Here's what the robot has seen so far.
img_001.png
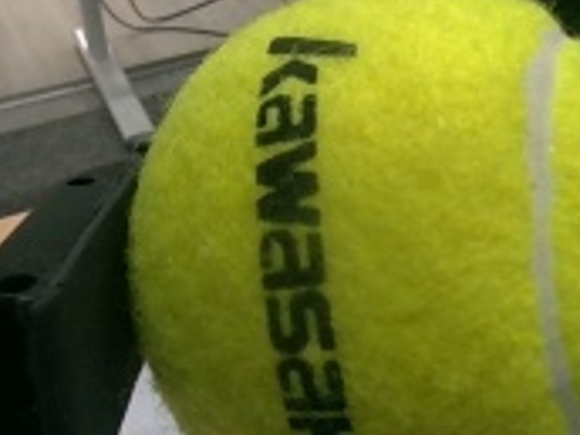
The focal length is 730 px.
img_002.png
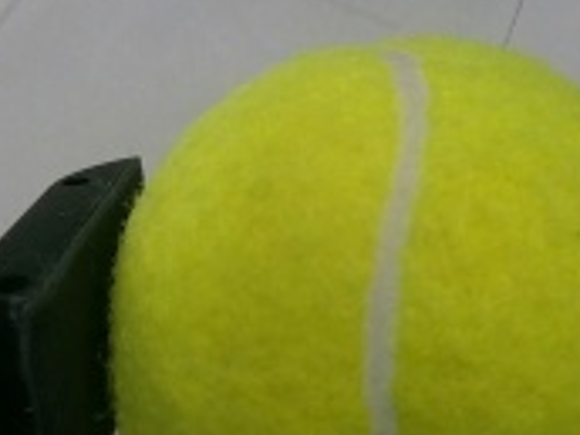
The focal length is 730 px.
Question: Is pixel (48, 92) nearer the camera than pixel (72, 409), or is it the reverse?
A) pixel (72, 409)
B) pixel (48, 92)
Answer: A

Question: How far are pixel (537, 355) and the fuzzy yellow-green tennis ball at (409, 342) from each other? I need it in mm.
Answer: 11mm

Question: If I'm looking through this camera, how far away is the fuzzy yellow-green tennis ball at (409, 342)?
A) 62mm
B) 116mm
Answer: A

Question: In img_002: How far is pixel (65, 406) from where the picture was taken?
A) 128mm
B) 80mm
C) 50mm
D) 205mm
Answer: B

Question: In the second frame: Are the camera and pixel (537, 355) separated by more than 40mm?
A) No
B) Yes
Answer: B

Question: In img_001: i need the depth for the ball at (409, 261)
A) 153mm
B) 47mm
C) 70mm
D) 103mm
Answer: C

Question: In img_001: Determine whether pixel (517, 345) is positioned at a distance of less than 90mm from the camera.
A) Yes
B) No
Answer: A

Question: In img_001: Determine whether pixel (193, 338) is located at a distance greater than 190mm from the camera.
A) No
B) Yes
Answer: A

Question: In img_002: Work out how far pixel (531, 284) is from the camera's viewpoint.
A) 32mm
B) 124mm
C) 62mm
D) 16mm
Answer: C

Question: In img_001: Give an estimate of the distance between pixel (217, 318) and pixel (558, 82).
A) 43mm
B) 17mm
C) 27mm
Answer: A

